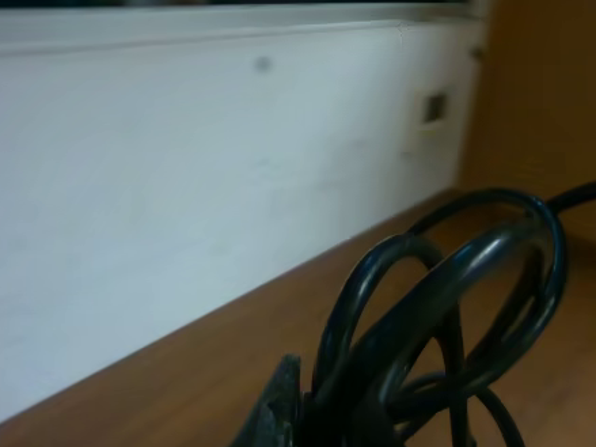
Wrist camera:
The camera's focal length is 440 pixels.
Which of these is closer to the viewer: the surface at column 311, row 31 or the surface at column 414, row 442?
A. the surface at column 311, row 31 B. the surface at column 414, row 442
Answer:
B
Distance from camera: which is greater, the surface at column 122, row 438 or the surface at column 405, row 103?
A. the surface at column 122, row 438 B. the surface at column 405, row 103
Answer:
B
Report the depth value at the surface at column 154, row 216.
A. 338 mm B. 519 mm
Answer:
B
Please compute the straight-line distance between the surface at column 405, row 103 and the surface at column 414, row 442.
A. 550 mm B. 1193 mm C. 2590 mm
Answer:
A
